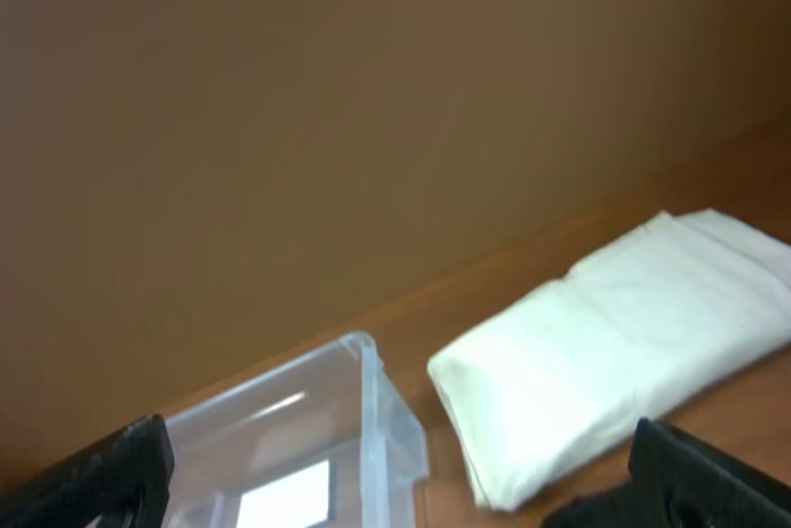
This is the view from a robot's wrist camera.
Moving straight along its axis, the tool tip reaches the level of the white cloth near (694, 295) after 30.2 centimetres.
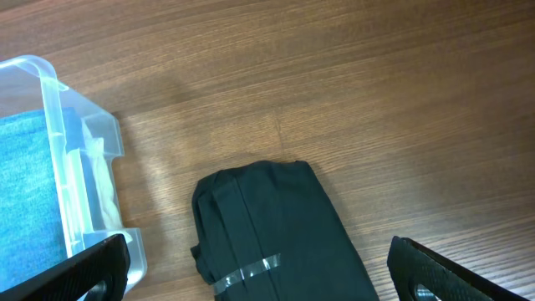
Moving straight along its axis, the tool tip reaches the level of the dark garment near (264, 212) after 18.3 centimetres.
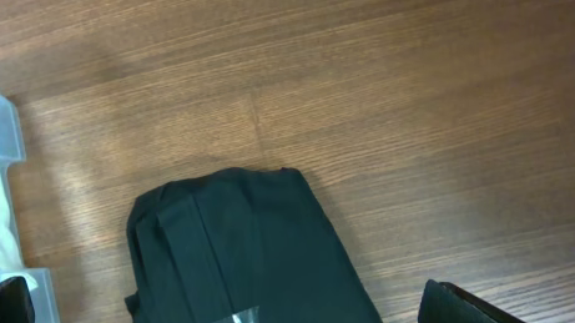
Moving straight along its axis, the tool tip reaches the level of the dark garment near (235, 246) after 18.2 centimetres.
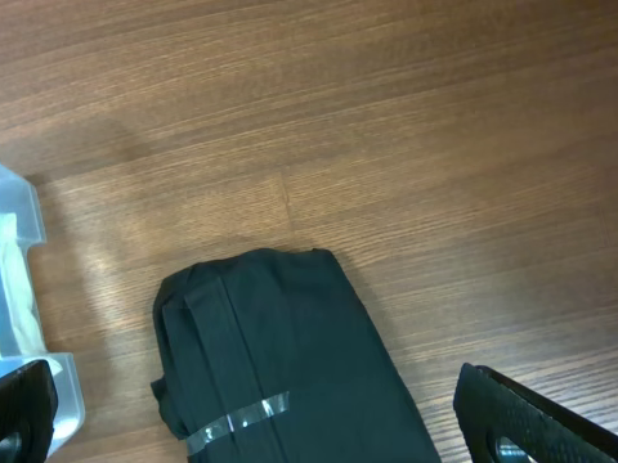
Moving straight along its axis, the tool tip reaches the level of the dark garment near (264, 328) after 18.4 centimetres.
